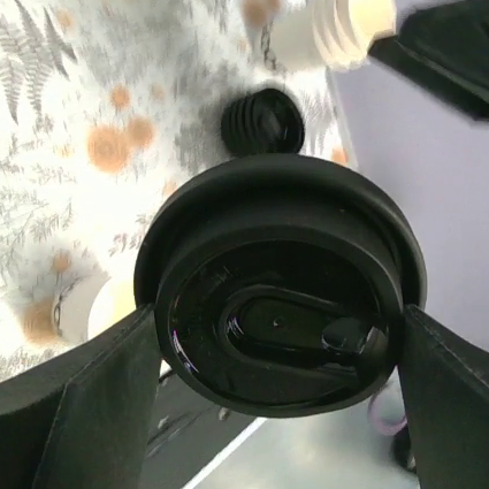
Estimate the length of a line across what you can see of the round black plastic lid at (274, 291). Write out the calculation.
Physical size ≈ 8.1 cm
Opposite edges: (225, 406), (330, 162)
Size in pixels = sqrt((330 - 225)^2 + (406 - 162)^2) = 266 px
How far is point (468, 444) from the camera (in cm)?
8.5
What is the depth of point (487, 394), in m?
0.079
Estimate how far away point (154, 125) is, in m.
0.522
